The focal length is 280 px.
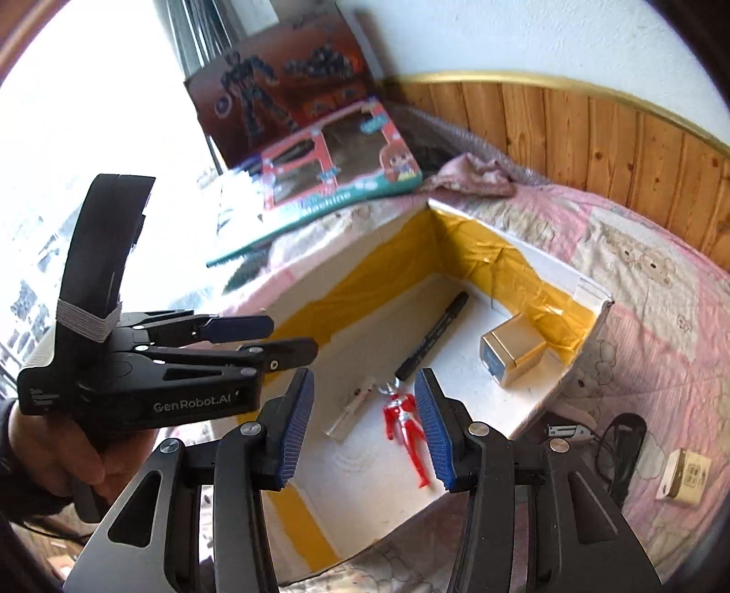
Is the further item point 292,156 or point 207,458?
point 292,156

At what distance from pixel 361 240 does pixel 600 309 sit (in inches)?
9.13

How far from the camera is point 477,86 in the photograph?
1.339ft

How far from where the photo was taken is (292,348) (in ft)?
0.532

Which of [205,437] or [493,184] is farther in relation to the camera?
[493,184]

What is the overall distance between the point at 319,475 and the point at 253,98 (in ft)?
2.579

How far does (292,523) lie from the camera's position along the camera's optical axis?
6.74 inches

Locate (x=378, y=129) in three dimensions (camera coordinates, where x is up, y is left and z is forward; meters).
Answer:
(0.364, -0.035, 0.514)

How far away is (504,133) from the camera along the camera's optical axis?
1.469 ft

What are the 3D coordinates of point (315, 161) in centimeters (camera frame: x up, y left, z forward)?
(30.9, 10.0, 55.7)

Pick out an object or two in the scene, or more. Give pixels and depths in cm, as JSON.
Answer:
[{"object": "gold tin", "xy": [513, 349], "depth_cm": 23.2}]

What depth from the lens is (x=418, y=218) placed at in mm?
305

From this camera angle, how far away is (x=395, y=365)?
31.2 cm

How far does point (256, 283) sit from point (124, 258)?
38.6 centimetres

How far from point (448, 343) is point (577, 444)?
0.187 meters

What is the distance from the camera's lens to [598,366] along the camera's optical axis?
0.222 meters

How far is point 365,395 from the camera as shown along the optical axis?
0.294 metres

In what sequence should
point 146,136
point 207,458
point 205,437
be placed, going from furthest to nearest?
point 146,136 > point 205,437 > point 207,458
